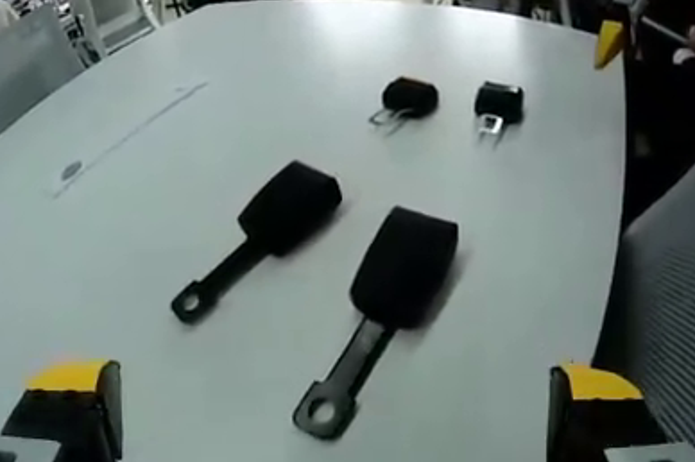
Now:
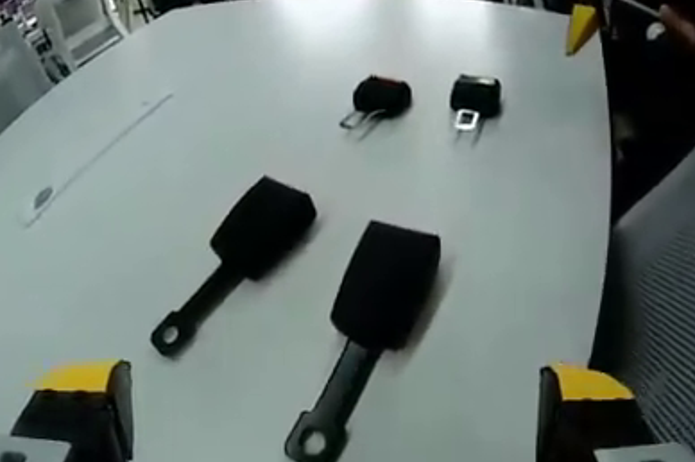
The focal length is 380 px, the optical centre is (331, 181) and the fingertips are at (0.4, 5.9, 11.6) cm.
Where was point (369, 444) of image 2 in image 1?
[378, 418]
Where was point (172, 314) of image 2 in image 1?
[194, 283]
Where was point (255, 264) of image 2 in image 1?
[280, 241]
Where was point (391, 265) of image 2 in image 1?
[410, 249]
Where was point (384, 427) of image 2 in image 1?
[394, 402]
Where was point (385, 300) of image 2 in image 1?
[402, 281]
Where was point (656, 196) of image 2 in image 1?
[664, 202]
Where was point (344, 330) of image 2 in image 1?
[361, 307]
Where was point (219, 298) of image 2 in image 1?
[242, 271]
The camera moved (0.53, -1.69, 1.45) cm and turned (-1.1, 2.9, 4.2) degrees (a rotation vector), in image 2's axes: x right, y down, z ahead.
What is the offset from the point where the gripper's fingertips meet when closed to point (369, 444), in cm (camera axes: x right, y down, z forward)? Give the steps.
Match in image 1: (378, 418)
Lens distortion: too large to triangulate
Estimated depth ≈ 17.1 cm
Right of the camera ≈ 2.1 cm
Down from the camera ≈ 14.4 cm
Offset = (right, down, depth) - fingertips = (2.1, 14.4, 17.1) - (0.4, 5.9, 11.6) = (1.7, 8.5, 5.5) cm
Would the fingertips close on that exact spot? no
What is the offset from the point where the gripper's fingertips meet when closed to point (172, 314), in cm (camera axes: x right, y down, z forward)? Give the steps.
Match in image 1: (194, 283)
Lens distortion: too large to triangulate
Estimated depth ≈ 24.5 cm
Right of the camera ≈ -11.4 cm
Down from the camera ≈ 9.6 cm
Offset = (right, down, depth) - fingertips = (-11.4, 9.6, 24.5) - (0.4, 5.9, 11.6) = (-11.8, 3.7, 12.9) cm
Would the fingertips close on that exact spot? no
